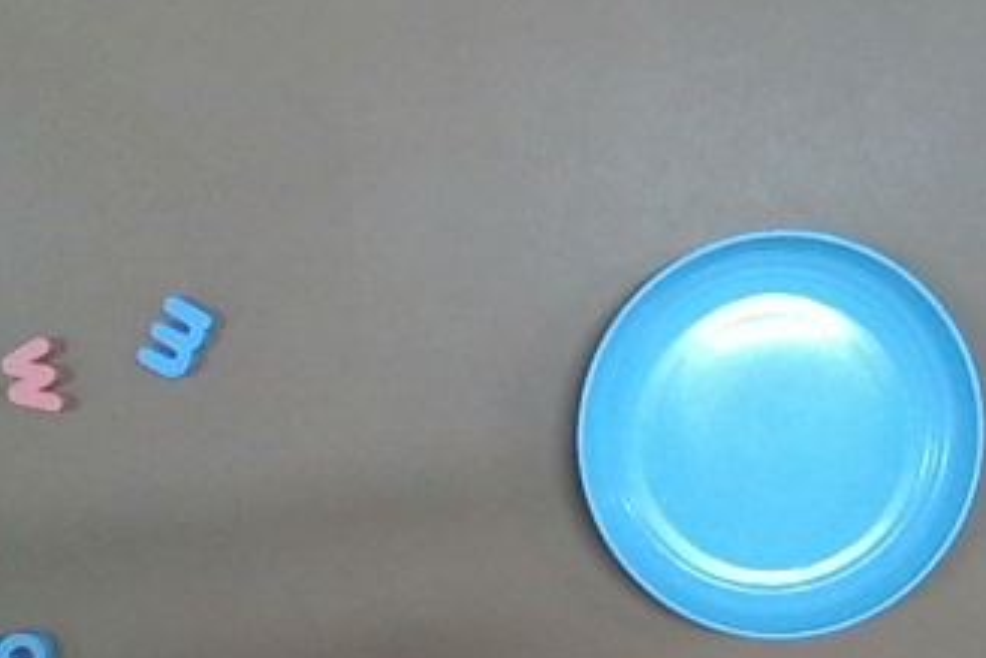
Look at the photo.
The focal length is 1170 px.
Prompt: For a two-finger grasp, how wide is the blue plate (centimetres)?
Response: 19.7

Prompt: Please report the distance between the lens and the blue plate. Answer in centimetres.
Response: 58.3

